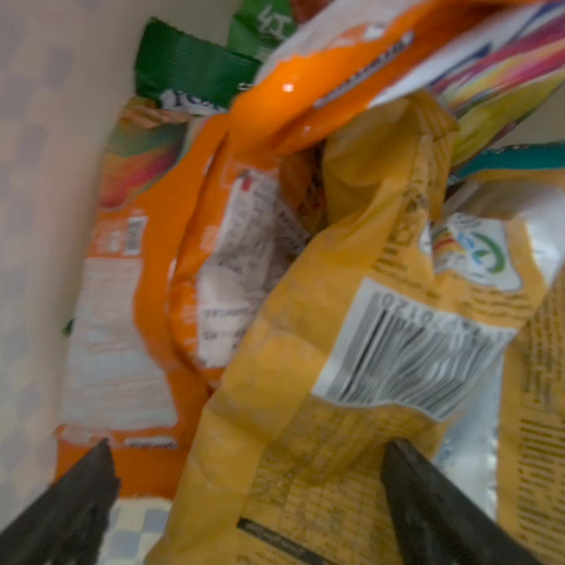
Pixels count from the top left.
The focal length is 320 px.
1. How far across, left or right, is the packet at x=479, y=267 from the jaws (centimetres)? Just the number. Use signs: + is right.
+5.6
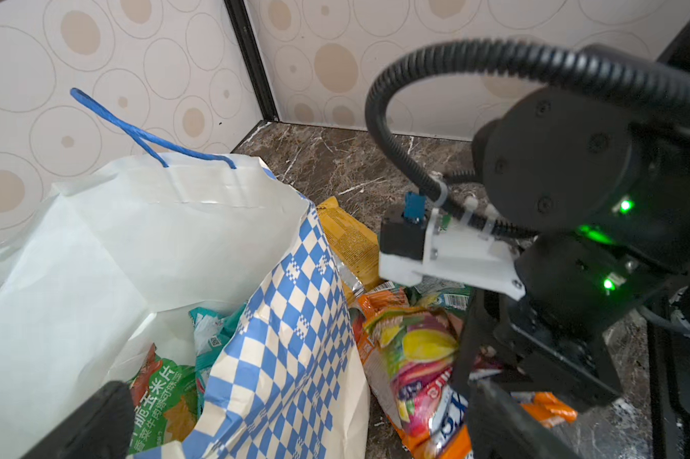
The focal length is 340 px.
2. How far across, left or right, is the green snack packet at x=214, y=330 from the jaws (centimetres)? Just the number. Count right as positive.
-10.0
